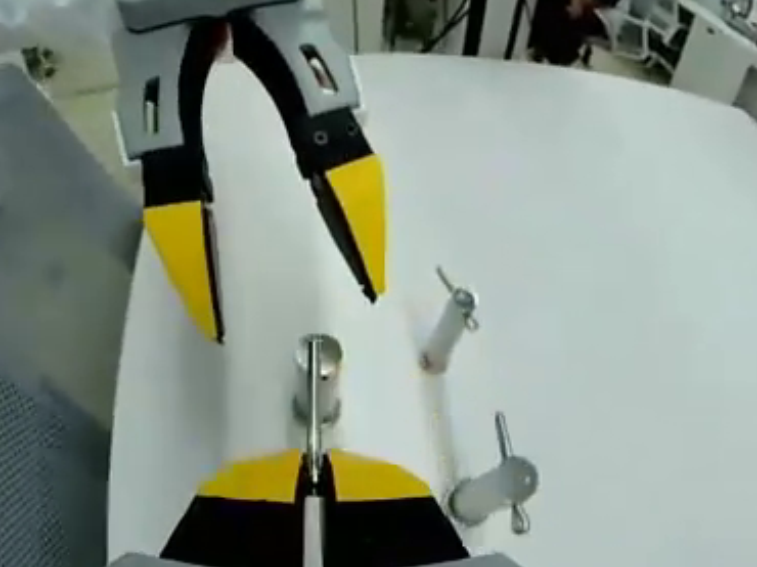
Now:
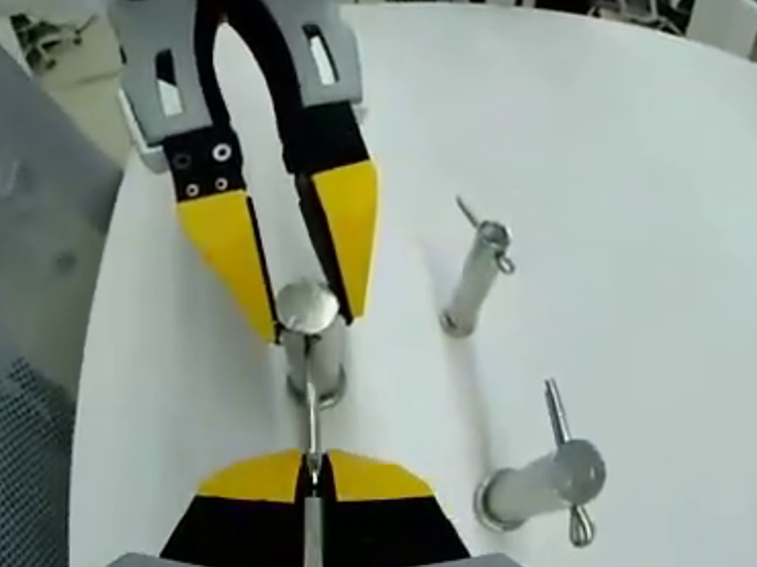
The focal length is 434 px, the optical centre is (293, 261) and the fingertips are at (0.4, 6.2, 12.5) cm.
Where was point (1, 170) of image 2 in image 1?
[36, 204]
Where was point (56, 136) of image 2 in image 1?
[85, 175]
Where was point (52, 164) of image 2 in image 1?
[81, 199]
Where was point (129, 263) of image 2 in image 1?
[151, 294]
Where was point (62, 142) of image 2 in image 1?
[90, 180]
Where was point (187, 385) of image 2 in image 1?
[209, 405]
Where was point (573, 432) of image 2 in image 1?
[514, 451]
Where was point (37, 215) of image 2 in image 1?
[66, 242]
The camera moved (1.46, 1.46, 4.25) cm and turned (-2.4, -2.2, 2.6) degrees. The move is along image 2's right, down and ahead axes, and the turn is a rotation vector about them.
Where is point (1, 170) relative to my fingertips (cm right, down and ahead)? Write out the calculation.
In image 1: (36, 204)
Lens distortion: too large to triangulate
Estimated depth ≈ 21.8 cm
Right of the camera ≈ -17.9 cm
Down from the camera ≈ -5.5 cm
Offset = (right, down, depth) - fingertips = (-17.9, -5.5, 21.8) - (0.4, 6.2, 12.5) = (-18.3, -11.7, 9.3) cm
Would the fingertips close on that exact spot? no
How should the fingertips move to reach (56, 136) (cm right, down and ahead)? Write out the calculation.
In image 1: (85, 175)
Lens distortion: too large to triangulate
Estimated depth ≈ 25.2 cm
Right of the camera ≈ -15.9 cm
Down from the camera ≈ -8.4 cm
Offset = (right, down, depth) - fingertips = (-15.9, -8.4, 25.2) - (0.4, 6.2, 12.5) = (-16.3, -14.6, 12.7) cm
Would the fingertips close on that exact spot? no
